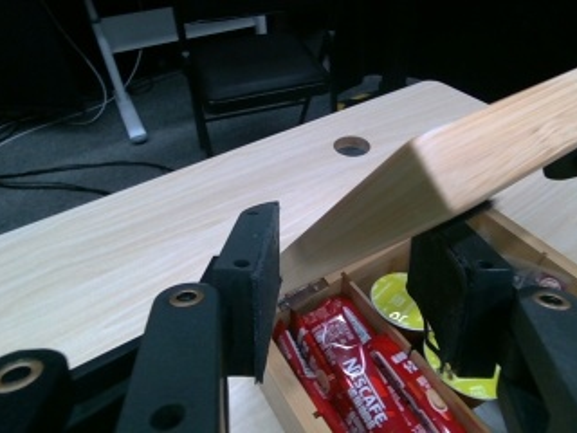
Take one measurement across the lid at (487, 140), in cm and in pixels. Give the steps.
True span ≈ 1.8 cm
Edges: (474, 114), (509, 185)
Span in pixels = √((509 - 474)² + (185 - 114)²) = 79 px
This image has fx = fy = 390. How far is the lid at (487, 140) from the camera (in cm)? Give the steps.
Depth = focal length · true span / span in pixels = 390 · 1.8 / 79 = 8.9 cm
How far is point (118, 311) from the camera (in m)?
0.346
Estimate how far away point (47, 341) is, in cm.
32.5
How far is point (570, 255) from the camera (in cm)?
39.0
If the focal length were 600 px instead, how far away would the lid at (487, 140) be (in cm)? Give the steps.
Depth = focal length · true span / span in pixels = 600 · 1.8 / 79 = 13.7 cm
